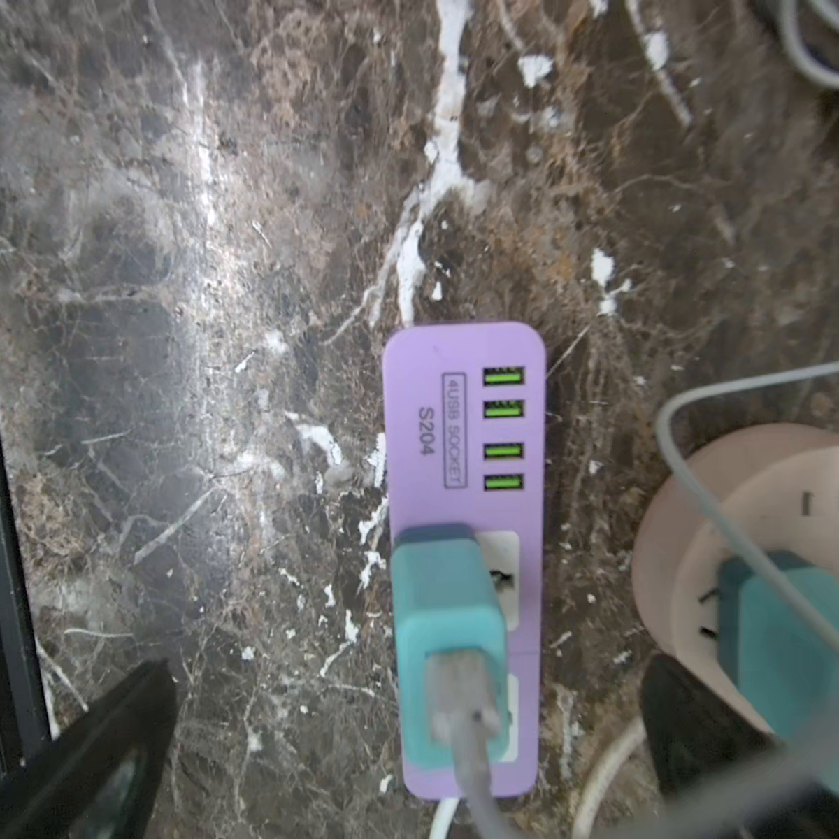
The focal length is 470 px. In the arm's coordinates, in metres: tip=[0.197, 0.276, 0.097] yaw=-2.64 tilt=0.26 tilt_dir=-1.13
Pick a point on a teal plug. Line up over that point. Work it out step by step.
Teal plug: at (449, 617)
Where the gripper would land: (401, 638)
Error right in the image ~ 0.011 m
Error up in the image ~ 0.005 m
Image right, in the arm's axes = (cos(yaw), sin(yaw)) = (cos(-2.64), sin(-2.64)) = (-0.877, -0.481)
Image up, in the arm's axes = (-sin(yaw), cos(yaw)) = (0.481, -0.877)
Move = error right * image right + error up * image up = 0.011 * (-0.877, -0.481) + 0.005 * (0.481, -0.877) = (-0.007, -0.010) m
New position = tip + move = (0.197, 0.276) + (-0.007, -0.010) = (0.190, 0.266) m
Distance to move = sqrt((-0.007)**2 + (-0.010)**2) = 0.012 m
Lined up before moving (within 0.02 m)? 0.012 < 0.02, so yes
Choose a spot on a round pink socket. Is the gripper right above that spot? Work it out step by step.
Round pink socket: at (790, 493)
Where the gripper would land: (401, 638)
Error right in the image ~ 0.125 m
Error up in the image ~ 0.015 m
Image right, in the arm's axes = (cos(yaw), sin(yaw)) = (cos(-2.64), sin(-2.64)) = (-0.877, -0.481)
Image up, in the arm's axes = (-sin(yaw), cos(yaw)) = (0.481, -0.877)
Move = error right * image right + error up * image up = 0.125 * (-0.877, -0.481) + 0.015 * (0.481, -0.877) = (-0.102, -0.073) m
New position = tip + move = (0.197, 0.276) + (-0.102, -0.073) = (0.095, 0.203) m
Distance to move = sqrt((-0.102)**2 + (-0.073)**2) = 0.125 m
Lined up (within 0.02 m)? 0.125 >= 0.02, so no
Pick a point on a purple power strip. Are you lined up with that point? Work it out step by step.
Purple power strip: at (463, 406)
Where the gripper would land: (401, 638)
Error right in the image ~ 0.019 m
Error up in the image ~ 0.042 m
Image right, in the arm's axes = (cos(yaw), sin(yaw)) = (cos(-2.64), sin(-2.64)) = (-0.877, -0.481)
Image up, in the arm's axes = (-sin(yaw), cos(yaw)) = (0.481, -0.877)
Move = error right * image right + error up * image up = 0.019 * (-0.877, -0.481) + 0.042 * (0.481, -0.877) = (0.004, -0.046) m
New position = tip + move = (0.197, 0.276) + (0.004, -0.046) = (0.201, 0.230) m
Distance to move = sqrt(0.004**2 + (-0.046)**2) = 0.046 m
Lined up (within 0.02 m)? 0.046 >= 0.02, so no
